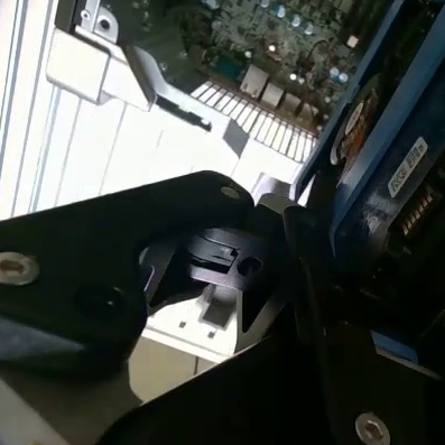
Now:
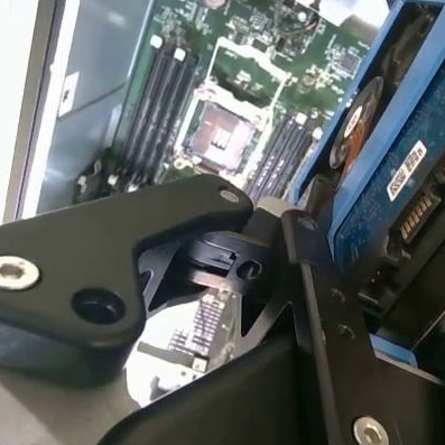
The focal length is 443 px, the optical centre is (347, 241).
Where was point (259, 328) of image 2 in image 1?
on the gripper
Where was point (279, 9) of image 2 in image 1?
out of view
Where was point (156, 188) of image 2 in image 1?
on the gripper
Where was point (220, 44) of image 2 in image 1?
out of view
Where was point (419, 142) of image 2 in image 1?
moved
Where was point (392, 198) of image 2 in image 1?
moved
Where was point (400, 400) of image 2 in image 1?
on the gripper
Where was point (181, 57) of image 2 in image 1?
out of view
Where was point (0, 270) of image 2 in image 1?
on the gripper
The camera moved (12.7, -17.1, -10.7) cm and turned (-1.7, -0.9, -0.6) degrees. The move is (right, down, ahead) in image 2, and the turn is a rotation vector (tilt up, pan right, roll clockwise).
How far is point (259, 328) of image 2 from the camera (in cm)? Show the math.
Match in image 1: it moves with the camera, so can't triangulate
Depth by eye ≈ 9.8 cm
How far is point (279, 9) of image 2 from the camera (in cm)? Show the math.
Match in image 1: out of view, so can't triangulate
Depth by eye ≈ 37.4 cm
